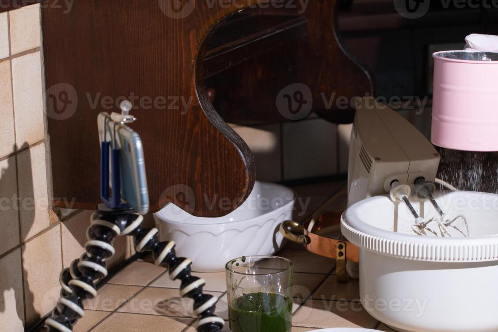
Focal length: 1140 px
Q: From this vantage point, how far off is the spot at (132, 297) (m)?
A: 1.52
Q: What's the as-the-crow-flies distance from the spot at (132, 297) to the smartphone at pixel (127, 162) (m)?
A: 0.42
Q: Estimate the distance between the camera and the drinking glass. (in m)
A: 1.35
Q: Of the smartphone at pixel (127, 162) and the white mixing bowl at pixel (450, 263), which is a longer way from the camera?
A: white mixing bowl
Q: i need the depth for the hand mixer
(in m)
A: 1.48
Q: depth from camera for the spot at (5, 104)
(in m)
A: 1.33
